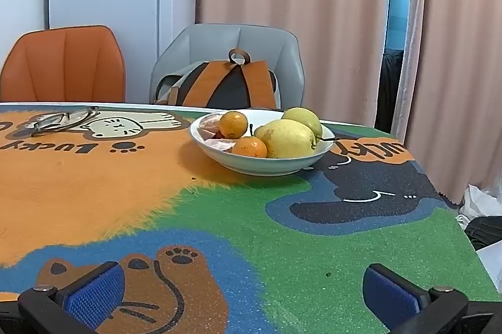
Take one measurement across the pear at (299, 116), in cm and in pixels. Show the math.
Real size ≈ 5.7 cm
Endpoints: (287, 110), (322, 128)
Apparent size = √((322 - 287)² + (128 - 110)²) = 39 px
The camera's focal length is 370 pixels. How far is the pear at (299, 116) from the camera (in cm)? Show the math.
Depth = focal length × real size / apparent size = 370 × 5.7 / 39 = 54.1 cm
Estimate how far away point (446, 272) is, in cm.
30.7
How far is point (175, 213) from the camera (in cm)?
38.6
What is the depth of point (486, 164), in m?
1.782
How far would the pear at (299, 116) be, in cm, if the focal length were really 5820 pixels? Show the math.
Depth = focal length × real size / apparent size = 5820 × 5.7 / 39 = 850.6 cm
